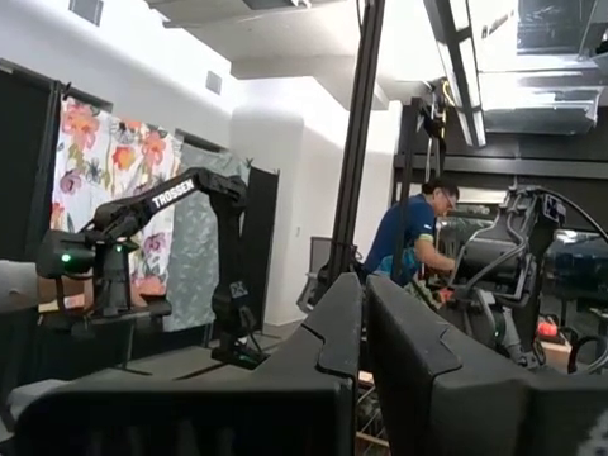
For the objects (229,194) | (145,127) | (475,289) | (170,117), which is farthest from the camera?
(170,117)

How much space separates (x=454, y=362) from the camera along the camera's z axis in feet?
0.198

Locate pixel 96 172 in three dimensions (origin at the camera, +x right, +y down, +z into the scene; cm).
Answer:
(-130.5, -34.9, 266.7)

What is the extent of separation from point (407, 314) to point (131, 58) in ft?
13.546

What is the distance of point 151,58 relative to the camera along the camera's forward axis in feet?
12.504

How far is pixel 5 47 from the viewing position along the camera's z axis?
2758 mm

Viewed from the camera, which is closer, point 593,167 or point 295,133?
point 593,167

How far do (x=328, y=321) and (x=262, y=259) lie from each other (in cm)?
439.6

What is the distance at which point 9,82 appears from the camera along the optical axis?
7.347ft

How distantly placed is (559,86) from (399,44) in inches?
51.76

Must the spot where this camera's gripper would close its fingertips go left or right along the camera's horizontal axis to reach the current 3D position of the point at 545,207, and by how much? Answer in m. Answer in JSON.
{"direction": "right", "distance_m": 0.336}

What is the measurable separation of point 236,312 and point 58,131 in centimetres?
209.0

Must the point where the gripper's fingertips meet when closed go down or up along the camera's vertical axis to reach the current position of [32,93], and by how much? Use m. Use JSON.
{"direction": "up", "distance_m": 0.760}

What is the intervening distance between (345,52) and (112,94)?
2229 millimetres

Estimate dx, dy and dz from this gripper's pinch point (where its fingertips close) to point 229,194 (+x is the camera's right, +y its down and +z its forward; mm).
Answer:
(-169, -87, 752)

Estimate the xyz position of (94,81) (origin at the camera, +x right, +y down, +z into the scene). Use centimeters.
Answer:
(-165.4, -115.9, 332.7)

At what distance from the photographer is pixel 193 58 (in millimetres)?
4272

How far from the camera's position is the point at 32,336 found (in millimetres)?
2433

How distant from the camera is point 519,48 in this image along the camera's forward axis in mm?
2512

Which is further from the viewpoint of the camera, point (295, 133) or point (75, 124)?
point (295, 133)

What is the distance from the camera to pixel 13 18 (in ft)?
9.143

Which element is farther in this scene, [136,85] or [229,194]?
[136,85]

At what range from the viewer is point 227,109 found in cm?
477.5

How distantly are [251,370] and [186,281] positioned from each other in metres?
2.772

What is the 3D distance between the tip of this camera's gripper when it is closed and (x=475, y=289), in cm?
36.6

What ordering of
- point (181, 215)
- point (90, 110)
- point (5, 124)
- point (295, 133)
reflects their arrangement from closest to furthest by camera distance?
point (5, 124) → point (90, 110) → point (181, 215) → point (295, 133)

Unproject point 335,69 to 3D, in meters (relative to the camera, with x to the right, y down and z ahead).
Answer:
(0.336, -1.690, 4.338)
